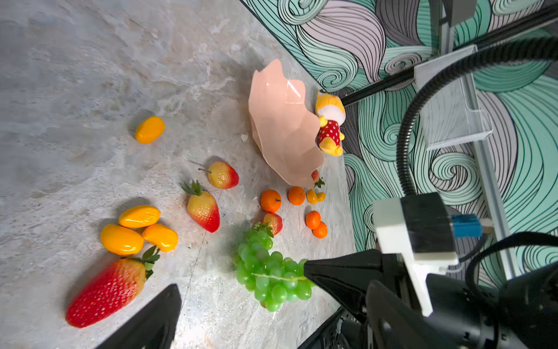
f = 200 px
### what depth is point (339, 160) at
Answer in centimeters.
Point (339, 160) sits about 76.5 cm away.

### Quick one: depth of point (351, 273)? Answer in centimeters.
It's about 19.8 cm away.

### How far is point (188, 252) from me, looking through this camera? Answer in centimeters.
26.4 cm from the camera.

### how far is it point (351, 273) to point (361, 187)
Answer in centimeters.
That's roughly 70.6 cm.

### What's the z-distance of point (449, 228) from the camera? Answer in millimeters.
124 mm or so.

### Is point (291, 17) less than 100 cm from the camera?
Yes

